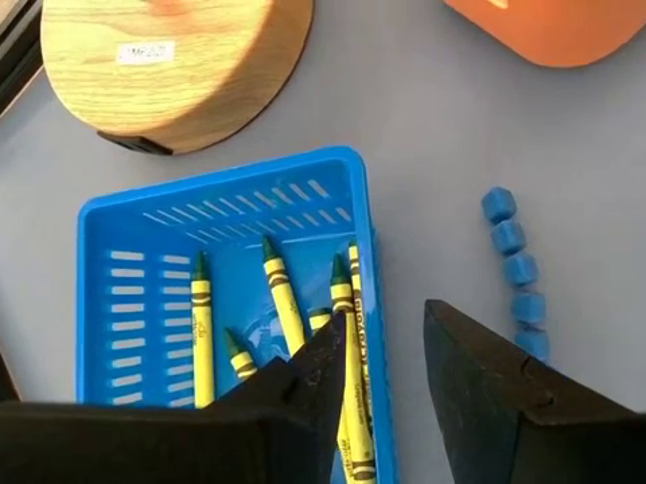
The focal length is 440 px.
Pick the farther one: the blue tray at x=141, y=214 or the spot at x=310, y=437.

blue tray at x=141, y=214

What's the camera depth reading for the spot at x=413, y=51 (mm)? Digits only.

185

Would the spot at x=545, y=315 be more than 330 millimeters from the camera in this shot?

nope

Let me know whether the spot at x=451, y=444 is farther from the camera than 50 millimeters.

yep

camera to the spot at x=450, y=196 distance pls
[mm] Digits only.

173

